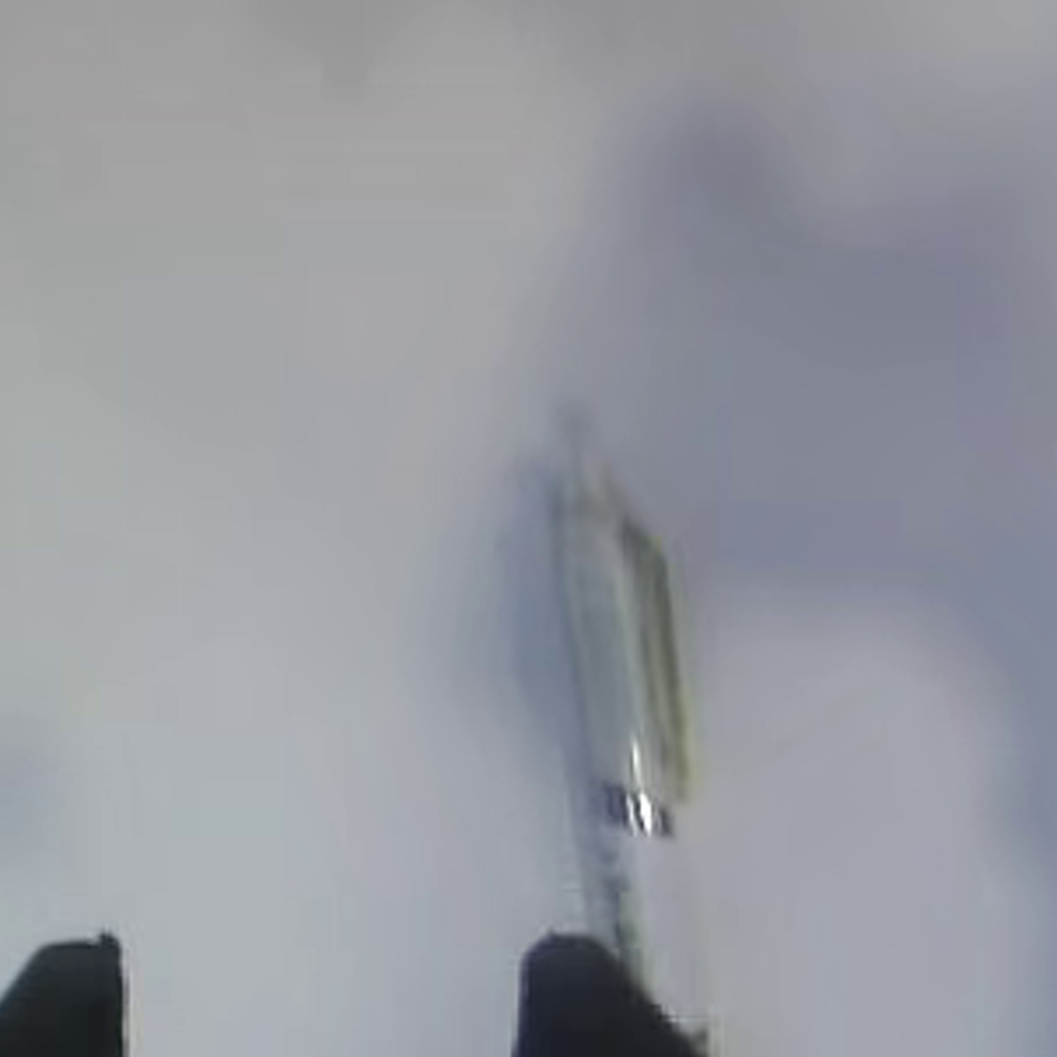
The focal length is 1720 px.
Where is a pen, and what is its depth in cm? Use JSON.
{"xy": [614, 561], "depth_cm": 25.8}
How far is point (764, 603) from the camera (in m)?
0.267
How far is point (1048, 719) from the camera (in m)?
0.267
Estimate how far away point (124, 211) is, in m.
0.266
